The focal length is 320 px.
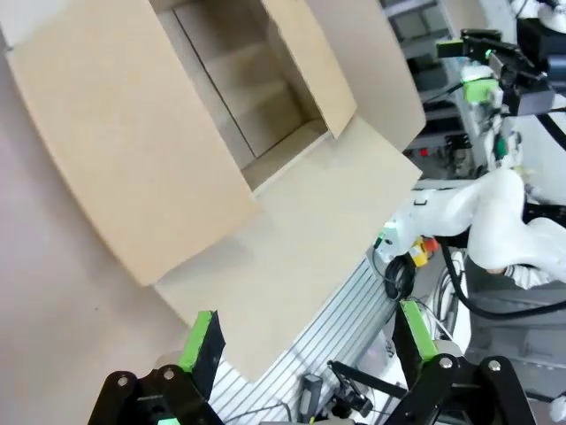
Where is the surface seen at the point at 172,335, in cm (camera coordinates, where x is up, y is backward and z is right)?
(-15.2, -38.0, -14.4)

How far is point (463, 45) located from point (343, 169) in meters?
0.22

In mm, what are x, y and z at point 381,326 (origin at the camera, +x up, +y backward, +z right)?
(-332, -911, 300)

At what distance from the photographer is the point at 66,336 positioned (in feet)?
0.97

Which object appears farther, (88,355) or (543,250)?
(543,250)

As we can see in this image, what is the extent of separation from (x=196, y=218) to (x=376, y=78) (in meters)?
0.54

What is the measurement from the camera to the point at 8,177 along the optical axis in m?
0.25

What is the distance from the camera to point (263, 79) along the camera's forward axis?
44.2 cm

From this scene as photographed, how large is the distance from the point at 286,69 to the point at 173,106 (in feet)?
0.96

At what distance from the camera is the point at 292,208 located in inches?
13.24

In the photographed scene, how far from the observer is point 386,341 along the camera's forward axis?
89.5cm

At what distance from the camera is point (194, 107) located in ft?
0.73

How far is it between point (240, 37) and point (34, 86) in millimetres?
310

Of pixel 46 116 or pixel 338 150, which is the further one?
pixel 338 150

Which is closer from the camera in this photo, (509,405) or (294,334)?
(509,405)

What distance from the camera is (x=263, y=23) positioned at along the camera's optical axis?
430 millimetres

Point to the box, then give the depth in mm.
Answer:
[222,116], 407 mm

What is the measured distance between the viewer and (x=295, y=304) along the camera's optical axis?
29.4 centimetres
